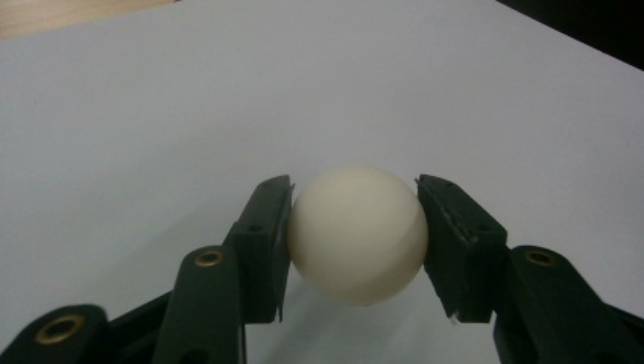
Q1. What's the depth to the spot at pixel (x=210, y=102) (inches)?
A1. Its depth is about 7.5 inches.

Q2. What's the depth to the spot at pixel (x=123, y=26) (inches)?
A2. Its depth is about 8.6 inches.

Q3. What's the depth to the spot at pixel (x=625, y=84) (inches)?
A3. Its depth is about 10.9 inches.

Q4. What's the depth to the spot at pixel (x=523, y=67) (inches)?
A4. Its depth is about 10.6 inches.

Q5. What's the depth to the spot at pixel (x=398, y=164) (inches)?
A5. Its depth is about 7.2 inches.

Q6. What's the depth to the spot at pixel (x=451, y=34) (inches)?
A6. Its depth is about 11.2 inches.

